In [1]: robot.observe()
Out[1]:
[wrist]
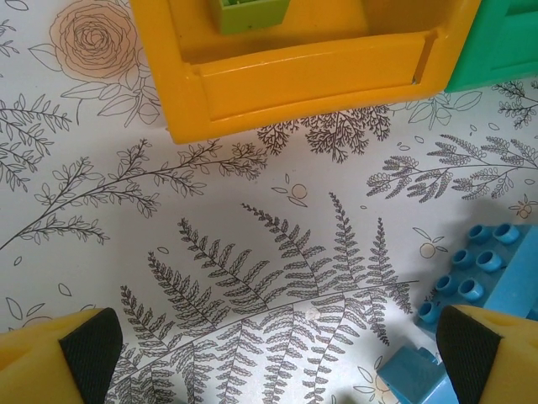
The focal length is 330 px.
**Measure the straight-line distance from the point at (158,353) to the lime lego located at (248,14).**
Roughly 152mm

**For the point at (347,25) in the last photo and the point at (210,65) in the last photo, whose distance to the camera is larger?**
The point at (347,25) in the last photo

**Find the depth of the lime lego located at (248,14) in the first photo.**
Roughly 140mm

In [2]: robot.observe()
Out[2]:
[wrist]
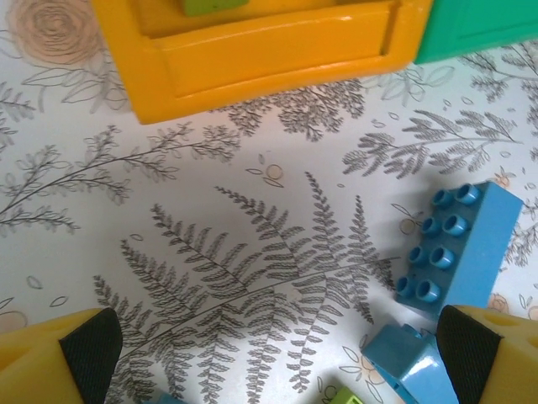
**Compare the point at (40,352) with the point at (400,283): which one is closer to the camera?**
The point at (40,352)

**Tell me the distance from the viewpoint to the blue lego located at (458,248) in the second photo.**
Roughly 139mm

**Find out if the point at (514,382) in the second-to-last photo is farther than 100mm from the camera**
No

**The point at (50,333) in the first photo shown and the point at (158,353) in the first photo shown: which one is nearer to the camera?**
The point at (50,333) in the first photo shown

